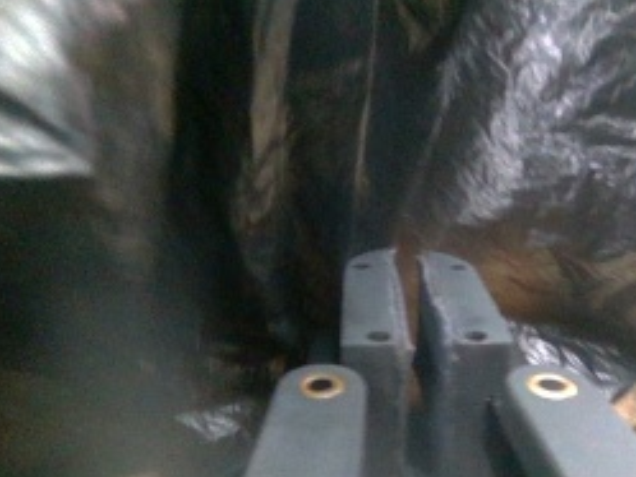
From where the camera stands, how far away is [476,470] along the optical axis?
7.7cm

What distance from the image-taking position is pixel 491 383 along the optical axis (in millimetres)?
78

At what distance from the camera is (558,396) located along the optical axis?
0.07 metres

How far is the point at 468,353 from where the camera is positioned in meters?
0.08

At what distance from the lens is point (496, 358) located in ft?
0.25

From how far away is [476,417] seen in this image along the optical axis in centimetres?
7.7

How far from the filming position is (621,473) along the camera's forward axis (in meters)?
0.05

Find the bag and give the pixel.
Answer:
(570,149)

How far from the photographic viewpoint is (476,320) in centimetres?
8.4
